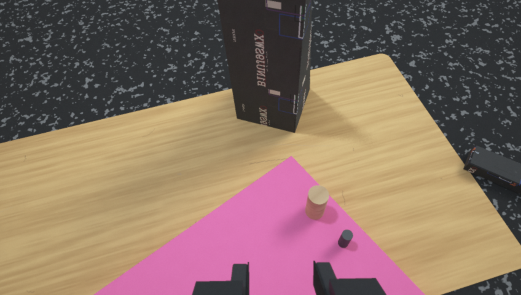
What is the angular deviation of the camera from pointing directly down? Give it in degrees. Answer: 32°.
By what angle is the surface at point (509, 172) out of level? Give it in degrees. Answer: 0°.
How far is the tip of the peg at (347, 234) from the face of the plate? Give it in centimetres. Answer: 2 cm.
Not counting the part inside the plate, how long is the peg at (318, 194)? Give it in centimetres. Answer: 3 cm.
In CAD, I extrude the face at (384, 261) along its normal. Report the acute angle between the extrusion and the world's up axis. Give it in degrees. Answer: 0°.
